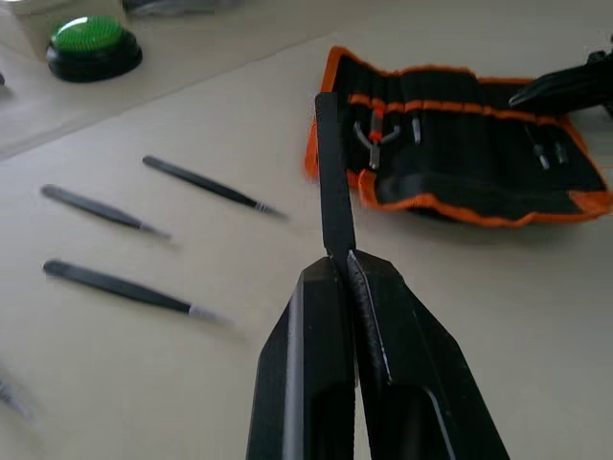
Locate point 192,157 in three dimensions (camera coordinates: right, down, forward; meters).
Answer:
(-0.080, -0.050, 0.263)

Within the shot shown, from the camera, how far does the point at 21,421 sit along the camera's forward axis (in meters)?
0.15

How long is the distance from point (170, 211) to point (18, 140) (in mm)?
144

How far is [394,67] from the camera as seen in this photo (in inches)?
13.77

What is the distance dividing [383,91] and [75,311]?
0.886 feet

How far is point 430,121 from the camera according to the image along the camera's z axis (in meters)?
0.28

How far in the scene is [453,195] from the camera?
0.693 ft

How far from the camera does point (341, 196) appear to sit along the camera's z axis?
0.11m

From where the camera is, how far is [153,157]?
0.26 metres

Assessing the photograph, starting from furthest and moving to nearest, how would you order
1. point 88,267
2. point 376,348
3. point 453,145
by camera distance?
point 453,145
point 88,267
point 376,348

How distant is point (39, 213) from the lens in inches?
8.82

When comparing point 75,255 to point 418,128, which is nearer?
point 75,255

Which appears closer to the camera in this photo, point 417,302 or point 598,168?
point 417,302

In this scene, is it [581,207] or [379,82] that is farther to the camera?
[379,82]

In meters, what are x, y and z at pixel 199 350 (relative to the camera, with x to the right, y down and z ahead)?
(-0.049, 0.055, 0.172)

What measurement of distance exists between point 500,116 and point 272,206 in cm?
20.1

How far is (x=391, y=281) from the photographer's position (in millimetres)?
74

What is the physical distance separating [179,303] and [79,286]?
0.05 metres

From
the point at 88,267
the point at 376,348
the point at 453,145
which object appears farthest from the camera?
the point at 453,145

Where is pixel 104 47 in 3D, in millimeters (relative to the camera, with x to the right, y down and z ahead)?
(-172, -156, 319)

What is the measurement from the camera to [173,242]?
0.700 feet

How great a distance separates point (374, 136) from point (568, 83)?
0.509 ft

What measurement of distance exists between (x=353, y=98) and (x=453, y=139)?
0.08 metres
